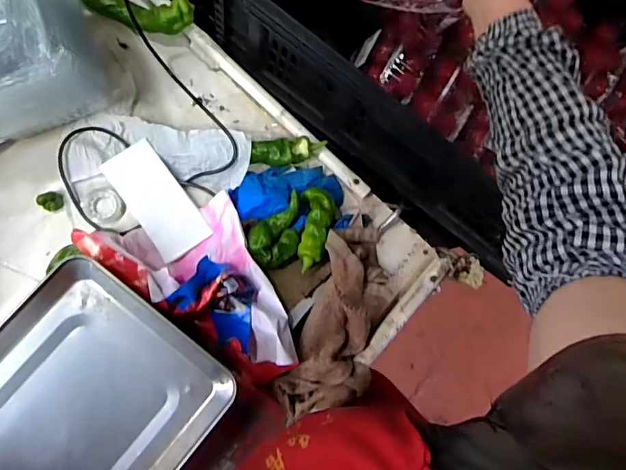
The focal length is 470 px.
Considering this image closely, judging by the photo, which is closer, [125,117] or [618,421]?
[618,421]

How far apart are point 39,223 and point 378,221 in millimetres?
457

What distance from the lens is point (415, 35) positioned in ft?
2.06

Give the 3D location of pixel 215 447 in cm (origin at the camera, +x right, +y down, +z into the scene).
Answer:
(-13.0, 28.5, 62.6)

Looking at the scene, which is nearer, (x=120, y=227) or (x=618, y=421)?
(x=618, y=421)

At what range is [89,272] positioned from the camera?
51.6cm

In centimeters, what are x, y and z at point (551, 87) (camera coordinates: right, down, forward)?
(20.0, -12.4, 39.3)

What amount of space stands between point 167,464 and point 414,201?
1.613ft

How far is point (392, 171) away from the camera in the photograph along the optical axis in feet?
2.28

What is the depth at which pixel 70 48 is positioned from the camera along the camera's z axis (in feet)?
1.59

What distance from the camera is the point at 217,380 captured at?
0.55 metres

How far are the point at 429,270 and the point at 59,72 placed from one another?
0.52m

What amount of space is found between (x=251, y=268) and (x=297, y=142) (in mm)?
180

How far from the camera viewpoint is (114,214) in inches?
24.61

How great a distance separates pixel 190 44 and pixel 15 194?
11.84 inches

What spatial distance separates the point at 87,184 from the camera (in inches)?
24.47

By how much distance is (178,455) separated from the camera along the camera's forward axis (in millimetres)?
552

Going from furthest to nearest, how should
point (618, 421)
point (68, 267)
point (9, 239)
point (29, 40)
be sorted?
point (9, 239)
point (68, 267)
point (29, 40)
point (618, 421)

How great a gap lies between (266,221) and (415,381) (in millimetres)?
1361

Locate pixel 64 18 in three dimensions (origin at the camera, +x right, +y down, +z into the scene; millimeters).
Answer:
(-263, -229, 496)

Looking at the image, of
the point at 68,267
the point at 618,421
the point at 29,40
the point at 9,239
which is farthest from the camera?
the point at 9,239

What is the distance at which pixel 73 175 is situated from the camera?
2.018 feet
